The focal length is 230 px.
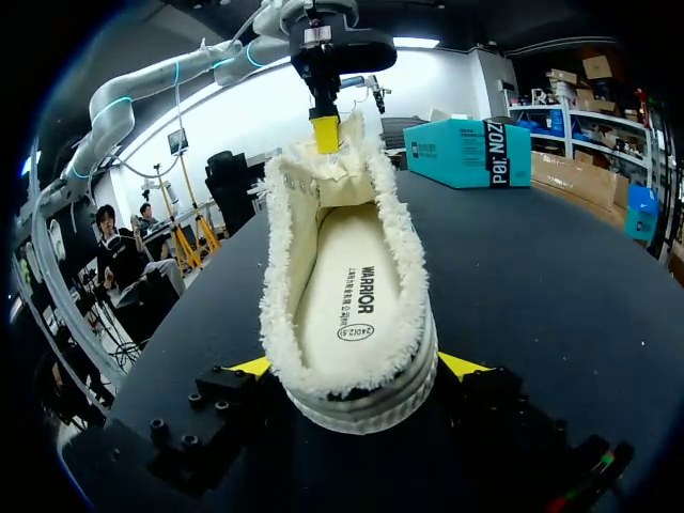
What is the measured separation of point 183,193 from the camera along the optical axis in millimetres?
2537

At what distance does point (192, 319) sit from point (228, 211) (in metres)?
1.974

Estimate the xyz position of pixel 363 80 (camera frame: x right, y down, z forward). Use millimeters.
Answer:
(68, -1664, 1424)

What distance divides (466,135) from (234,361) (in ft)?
1.580

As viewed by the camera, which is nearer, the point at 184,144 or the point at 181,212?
the point at 184,144

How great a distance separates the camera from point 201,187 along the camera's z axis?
9.278ft

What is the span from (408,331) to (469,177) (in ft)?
1.418

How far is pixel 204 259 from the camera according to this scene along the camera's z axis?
273.6 centimetres

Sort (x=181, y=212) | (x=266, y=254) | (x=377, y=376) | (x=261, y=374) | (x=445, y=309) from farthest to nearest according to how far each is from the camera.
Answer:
1. (x=181, y=212)
2. (x=266, y=254)
3. (x=445, y=309)
4. (x=261, y=374)
5. (x=377, y=376)

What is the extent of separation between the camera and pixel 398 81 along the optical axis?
2343 millimetres

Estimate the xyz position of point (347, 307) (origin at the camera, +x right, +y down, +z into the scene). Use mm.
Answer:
(-4, 16, 103)

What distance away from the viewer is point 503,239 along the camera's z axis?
20.3 cm

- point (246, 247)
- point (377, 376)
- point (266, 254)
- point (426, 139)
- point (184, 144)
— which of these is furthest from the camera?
point (184, 144)

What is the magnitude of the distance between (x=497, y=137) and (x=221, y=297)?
1.766ft

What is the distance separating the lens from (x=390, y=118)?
8.257 feet

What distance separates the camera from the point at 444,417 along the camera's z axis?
81 mm

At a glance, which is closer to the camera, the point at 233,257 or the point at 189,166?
the point at 233,257

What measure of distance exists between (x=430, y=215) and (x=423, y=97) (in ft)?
11.436

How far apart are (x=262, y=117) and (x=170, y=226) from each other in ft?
6.787

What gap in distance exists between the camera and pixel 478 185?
390 millimetres

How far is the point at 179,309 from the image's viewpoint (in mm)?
193

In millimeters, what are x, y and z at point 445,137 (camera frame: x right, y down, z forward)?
(178, -269, 365)

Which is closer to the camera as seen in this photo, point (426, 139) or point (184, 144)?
point (426, 139)
